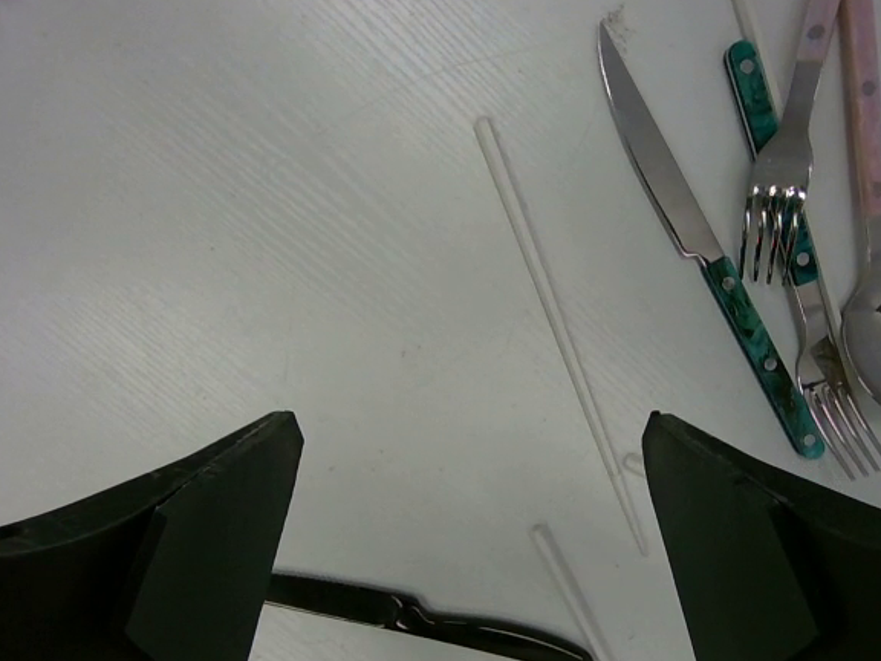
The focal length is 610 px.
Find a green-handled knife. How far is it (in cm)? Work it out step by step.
Pixel: (650, 156)
Opposite edges: (599, 61), (812, 457)
Size in pixels = √((812 − 599)² + (457 − 61)²) = 450 px
Real size ≈ 21.9 cm
Distance = focal length × real size / size in pixels = 610 × 21.9 / 450 = 29.7 cm
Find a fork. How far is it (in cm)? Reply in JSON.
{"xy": [783, 164], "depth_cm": 26.7}
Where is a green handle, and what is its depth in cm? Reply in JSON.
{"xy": [742, 317], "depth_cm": 28.7}
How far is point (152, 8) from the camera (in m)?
0.257
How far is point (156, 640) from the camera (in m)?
0.085
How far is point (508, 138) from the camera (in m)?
0.275
